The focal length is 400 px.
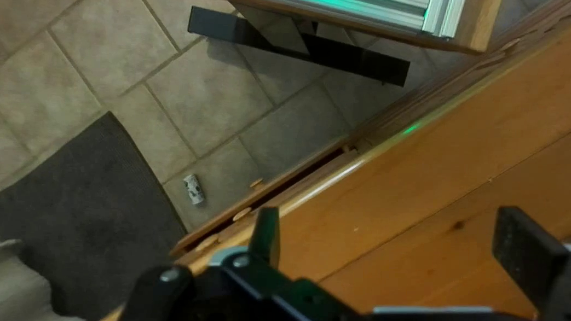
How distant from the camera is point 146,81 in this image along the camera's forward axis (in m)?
1.355

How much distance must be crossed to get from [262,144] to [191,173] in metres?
0.265

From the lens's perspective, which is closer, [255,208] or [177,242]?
[255,208]

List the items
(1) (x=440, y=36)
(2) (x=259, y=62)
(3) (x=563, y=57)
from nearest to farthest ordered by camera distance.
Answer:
(3) (x=563, y=57) < (1) (x=440, y=36) < (2) (x=259, y=62)

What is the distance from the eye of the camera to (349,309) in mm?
87

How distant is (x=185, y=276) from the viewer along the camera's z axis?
109mm

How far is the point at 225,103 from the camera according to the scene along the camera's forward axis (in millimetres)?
1335

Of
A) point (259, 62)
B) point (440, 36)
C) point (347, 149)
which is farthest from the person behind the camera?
point (259, 62)

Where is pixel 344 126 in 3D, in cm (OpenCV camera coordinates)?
(19.1, -11.0, 129.4)

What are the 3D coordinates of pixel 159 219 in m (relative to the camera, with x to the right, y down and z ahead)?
(-0.434, 0.206, 1.421)

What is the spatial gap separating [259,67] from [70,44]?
622 millimetres

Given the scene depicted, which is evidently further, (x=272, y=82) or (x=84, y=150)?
(x=84, y=150)

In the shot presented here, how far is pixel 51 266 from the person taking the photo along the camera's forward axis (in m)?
1.500

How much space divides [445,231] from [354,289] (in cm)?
11.3

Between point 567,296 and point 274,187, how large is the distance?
96.2 centimetres

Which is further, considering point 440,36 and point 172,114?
point 172,114

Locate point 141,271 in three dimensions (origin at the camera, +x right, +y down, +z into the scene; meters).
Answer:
(-0.509, 0.396, 1.457)

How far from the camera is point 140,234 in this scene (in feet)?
4.717

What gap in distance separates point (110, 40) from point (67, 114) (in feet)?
0.963

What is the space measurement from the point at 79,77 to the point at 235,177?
0.608m

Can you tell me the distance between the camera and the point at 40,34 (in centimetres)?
137.6

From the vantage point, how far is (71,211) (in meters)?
1.458

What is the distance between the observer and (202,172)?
54.33 inches
